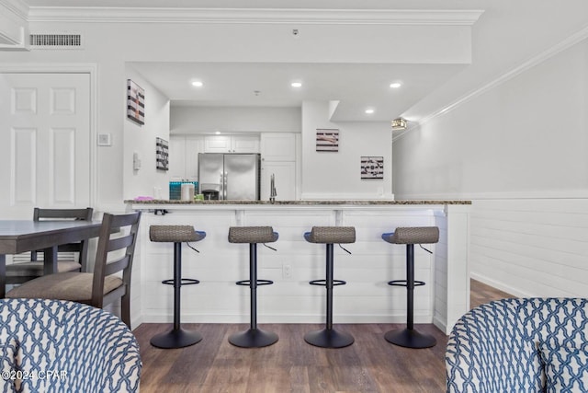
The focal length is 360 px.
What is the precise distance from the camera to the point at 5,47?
2.98 metres

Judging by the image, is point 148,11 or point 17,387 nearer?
point 17,387

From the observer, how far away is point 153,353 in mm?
2477

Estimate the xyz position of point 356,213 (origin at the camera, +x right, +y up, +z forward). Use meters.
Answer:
(0.54, -0.14, 3.12)

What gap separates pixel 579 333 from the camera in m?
1.03

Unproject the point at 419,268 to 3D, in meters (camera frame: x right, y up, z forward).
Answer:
(1.09, -0.62, 3.16)

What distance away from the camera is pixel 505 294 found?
165 inches

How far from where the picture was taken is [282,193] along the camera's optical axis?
242 inches

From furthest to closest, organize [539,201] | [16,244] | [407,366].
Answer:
[539,201] → [407,366] → [16,244]

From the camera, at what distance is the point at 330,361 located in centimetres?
240

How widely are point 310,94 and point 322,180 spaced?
6.05 feet

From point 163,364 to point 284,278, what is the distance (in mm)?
1170

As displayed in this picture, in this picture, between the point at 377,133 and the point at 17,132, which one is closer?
the point at 17,132

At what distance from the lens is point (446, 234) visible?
9.73 feet

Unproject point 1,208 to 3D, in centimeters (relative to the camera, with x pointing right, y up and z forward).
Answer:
(-245, -10, 305)

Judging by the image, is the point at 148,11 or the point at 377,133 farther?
the point at 377,133

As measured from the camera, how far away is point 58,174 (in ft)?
10.1

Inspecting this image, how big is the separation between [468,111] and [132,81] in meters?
4.39

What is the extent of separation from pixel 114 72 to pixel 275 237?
1960 mm

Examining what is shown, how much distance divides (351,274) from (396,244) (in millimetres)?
506

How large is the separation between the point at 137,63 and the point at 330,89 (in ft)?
6.15

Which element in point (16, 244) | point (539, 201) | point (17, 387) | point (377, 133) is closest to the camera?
point (17, 387)

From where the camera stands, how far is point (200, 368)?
2279mm
